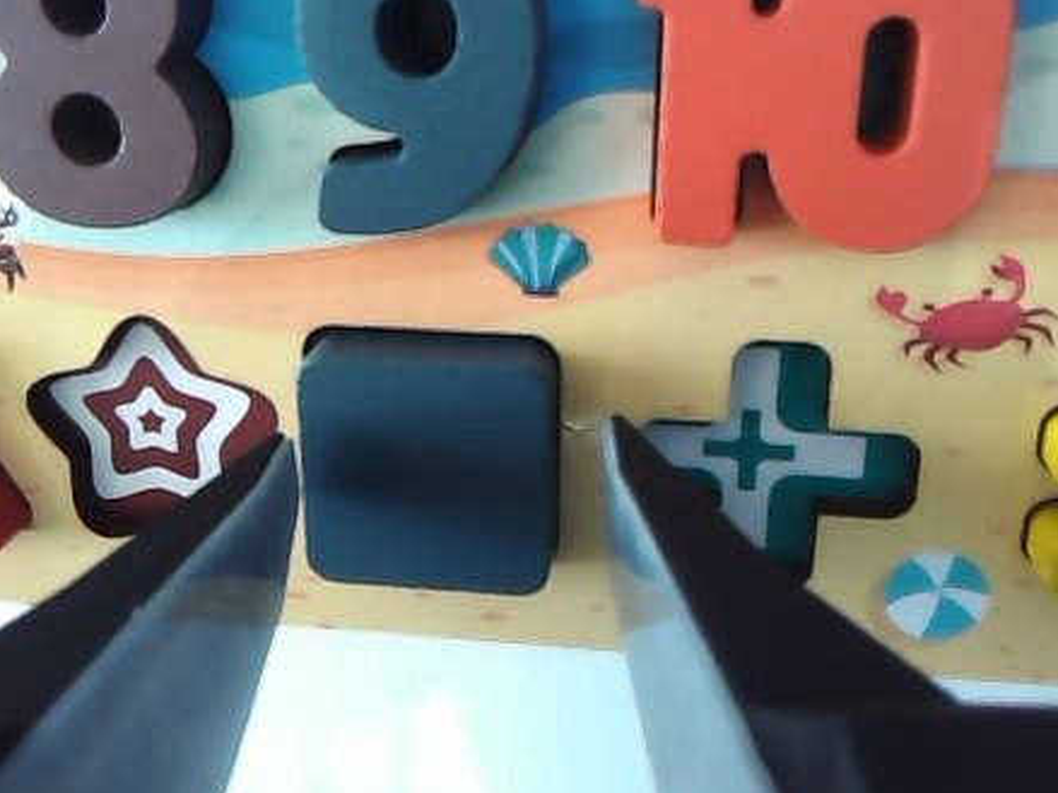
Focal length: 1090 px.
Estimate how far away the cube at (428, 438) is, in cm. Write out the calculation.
True span ≈ 3.6 cm
Edge pixels: (423, 589), (432, 331)
Apparent span = √((432 − 423)² + (589 − 331)²) = 258 px
Depth = focal length × true span ÷ apparent span = 1090 × 3.6 ÷ 258 = 15.2 cm
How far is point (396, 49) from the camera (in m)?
0.130
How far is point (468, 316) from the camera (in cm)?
14.7
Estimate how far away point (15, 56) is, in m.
0.136
